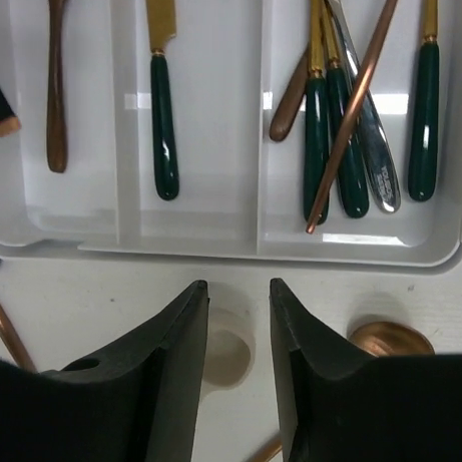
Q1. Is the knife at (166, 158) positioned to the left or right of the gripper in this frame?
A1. left

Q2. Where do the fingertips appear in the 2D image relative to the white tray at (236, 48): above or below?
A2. Below.

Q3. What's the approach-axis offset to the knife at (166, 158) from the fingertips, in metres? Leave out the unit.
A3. 0.104

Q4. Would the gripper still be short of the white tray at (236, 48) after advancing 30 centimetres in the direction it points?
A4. No.

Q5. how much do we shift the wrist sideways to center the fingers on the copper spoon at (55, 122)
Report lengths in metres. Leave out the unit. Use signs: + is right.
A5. -0.115

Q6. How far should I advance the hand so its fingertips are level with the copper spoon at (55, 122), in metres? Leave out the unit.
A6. 0.127

